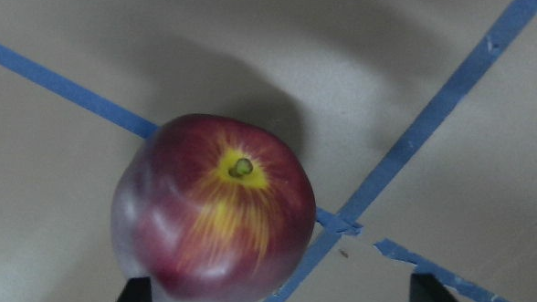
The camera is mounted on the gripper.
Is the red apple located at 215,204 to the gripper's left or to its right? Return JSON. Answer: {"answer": "left"}
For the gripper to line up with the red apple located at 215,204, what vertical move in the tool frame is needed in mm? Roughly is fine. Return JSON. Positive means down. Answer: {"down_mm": -38}
